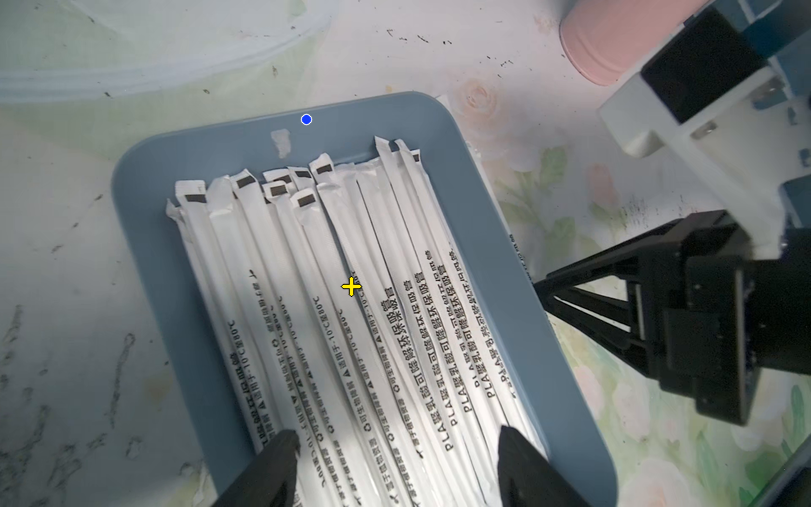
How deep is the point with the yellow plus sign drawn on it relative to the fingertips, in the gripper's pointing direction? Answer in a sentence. For the fingertips to be even with the point with the yellow plus sign drawn on it, the arm must advance 9.1 centimetres.
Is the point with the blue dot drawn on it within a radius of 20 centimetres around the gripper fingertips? Yes.
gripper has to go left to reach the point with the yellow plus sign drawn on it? Yes.
